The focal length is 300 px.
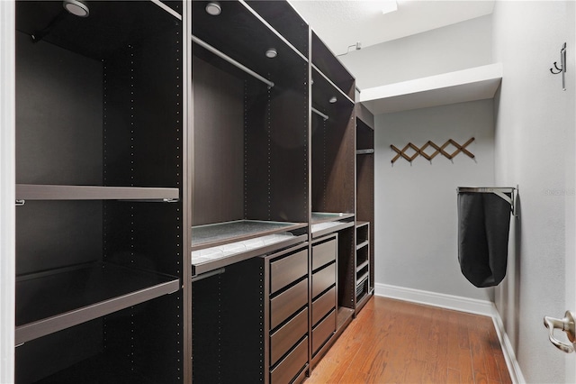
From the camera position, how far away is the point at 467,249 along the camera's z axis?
2.03 metres

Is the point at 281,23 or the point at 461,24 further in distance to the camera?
the point at 461,24

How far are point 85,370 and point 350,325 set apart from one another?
77.5 inches

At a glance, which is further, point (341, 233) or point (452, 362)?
point (341, 233)

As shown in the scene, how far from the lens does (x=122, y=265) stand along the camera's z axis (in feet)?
3.96

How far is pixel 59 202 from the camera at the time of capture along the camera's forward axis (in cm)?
121

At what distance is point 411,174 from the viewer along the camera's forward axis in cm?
318

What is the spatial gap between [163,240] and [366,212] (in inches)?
107

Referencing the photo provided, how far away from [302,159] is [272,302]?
0.86m

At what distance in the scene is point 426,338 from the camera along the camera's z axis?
7.79 ft

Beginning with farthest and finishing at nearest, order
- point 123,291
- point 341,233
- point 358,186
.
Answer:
point 358,186
point 341,233
point 123,291

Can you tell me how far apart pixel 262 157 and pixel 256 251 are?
0.82 metres

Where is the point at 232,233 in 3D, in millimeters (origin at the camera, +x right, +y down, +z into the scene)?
(-275, 208, 1504)

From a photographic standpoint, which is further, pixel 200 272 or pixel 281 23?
pixel 281 23

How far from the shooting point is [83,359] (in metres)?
1.27

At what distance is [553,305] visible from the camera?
3.85 feet

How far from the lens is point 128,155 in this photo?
1186 mm

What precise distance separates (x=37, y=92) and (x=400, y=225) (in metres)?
3.10

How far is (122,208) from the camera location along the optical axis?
1200 mm

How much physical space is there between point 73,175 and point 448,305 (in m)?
3.24

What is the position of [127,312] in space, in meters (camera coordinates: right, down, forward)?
(-0.63, 0.47, 1.19)

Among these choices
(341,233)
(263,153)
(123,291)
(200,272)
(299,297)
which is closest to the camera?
(123,291)

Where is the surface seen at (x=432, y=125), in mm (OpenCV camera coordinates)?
(1465, -671, 3074)
